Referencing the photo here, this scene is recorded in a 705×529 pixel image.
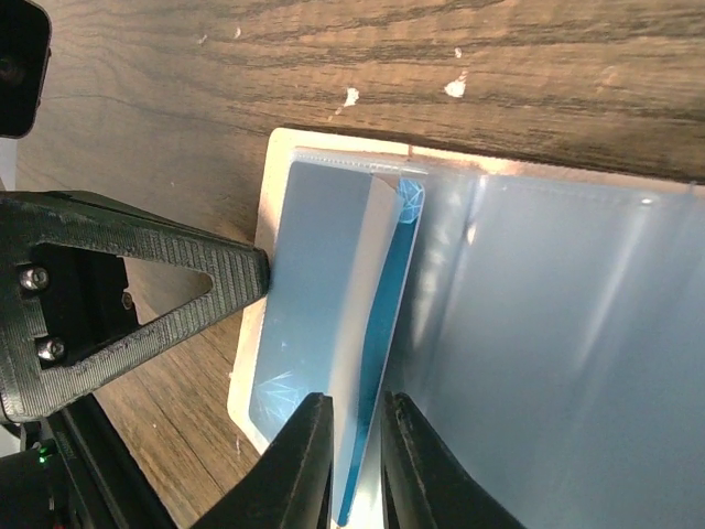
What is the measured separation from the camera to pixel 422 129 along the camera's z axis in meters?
0.105

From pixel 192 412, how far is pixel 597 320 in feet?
0.555

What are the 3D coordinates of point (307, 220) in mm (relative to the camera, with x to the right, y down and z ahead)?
(-12, -12, 123)

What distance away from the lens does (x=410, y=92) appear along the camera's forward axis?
4.21 inches

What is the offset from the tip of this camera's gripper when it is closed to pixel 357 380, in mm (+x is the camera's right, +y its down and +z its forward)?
(0, -6, 8)

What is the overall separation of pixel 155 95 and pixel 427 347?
0.612ft

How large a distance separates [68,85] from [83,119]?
0.044m

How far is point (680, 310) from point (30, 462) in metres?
0.367

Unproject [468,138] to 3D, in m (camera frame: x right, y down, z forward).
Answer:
(0.027, -0.028, 0.097)

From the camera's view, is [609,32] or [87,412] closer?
[609,32]

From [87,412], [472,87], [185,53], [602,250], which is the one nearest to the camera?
[602,250]

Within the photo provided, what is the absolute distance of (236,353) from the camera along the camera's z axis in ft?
0.534

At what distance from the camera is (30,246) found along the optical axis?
116mm

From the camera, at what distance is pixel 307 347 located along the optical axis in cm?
12.0

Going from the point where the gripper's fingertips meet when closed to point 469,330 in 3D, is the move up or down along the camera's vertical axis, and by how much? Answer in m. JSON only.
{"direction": "up", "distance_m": 0.021}

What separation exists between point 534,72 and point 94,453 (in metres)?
0.327

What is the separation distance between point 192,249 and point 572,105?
0.340 feet

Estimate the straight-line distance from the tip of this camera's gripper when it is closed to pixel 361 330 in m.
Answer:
0.020

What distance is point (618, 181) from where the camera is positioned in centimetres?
7.6

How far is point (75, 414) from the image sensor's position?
30.8cm

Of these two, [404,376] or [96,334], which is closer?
[404,376]

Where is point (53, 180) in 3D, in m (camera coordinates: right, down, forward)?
(-0.233, -0.066, 0.334)

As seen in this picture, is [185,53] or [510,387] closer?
[510,387]

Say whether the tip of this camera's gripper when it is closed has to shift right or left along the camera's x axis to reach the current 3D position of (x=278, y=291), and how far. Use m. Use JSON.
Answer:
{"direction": "left", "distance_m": 0.024}

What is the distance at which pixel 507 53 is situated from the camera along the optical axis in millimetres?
90

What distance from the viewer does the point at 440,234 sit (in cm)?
9.2

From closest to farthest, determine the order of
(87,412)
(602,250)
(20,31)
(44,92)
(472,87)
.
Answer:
(602,250) < (472,87) < (20,31) < (87,412) < (44,92)
